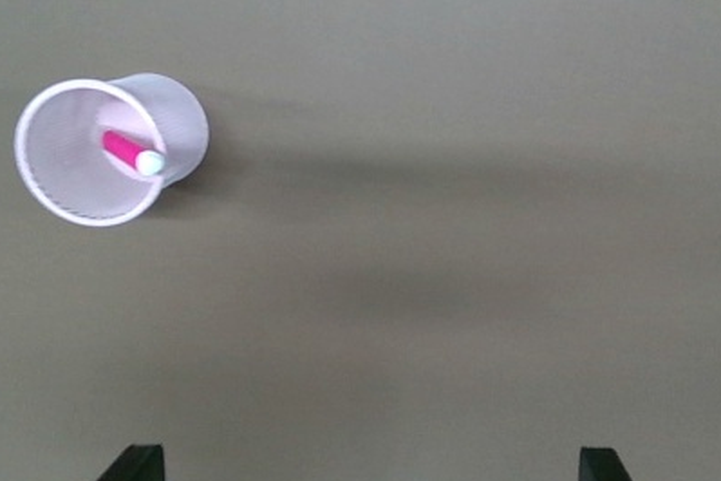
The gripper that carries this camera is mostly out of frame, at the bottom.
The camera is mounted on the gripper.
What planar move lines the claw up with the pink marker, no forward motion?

left by 14.9 centimetres, up by 6.2 centimetres

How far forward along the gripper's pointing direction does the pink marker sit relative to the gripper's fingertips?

24.4 centimetres

